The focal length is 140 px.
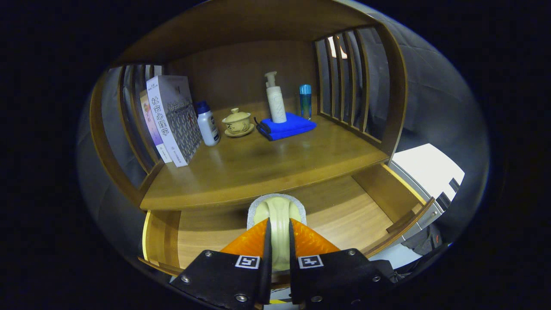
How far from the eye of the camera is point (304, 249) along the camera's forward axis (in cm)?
8.2

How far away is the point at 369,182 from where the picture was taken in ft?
0.964

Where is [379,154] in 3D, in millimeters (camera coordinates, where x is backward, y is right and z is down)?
(-248, 216, -16)

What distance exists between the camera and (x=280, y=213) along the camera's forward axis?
0.139 meters

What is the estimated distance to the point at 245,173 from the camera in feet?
0.808

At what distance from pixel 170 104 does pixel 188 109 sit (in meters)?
0.098

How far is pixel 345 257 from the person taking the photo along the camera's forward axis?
0.058m

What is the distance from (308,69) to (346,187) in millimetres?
458

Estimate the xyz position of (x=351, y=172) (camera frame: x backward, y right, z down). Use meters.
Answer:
(-0.222, 0.125, 0.023)

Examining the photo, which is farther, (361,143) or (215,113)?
(215,113)

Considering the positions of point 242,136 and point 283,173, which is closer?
point 283,173

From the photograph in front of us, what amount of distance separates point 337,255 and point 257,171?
20.6cm

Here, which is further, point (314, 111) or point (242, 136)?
point (314, 111)

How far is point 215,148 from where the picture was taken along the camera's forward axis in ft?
1.097

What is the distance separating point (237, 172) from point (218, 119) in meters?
0.288

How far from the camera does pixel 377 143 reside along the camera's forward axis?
26.4cm

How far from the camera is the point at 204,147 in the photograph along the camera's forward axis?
0.346m

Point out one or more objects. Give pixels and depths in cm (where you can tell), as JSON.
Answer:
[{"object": "brown wooden countertop", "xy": [258, 165], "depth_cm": 26.2}, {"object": "clear blue bottle", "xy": [305, 100]}, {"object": "white pump bottle", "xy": [275, 101], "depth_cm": 36.9}, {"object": "dark blue cap", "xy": [202, 107], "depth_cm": 29.1}, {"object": "light brown wooden drawer", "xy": [344, 211], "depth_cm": 27.1}, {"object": "bright blue cloth", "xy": [288, 127], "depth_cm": 35.6}]
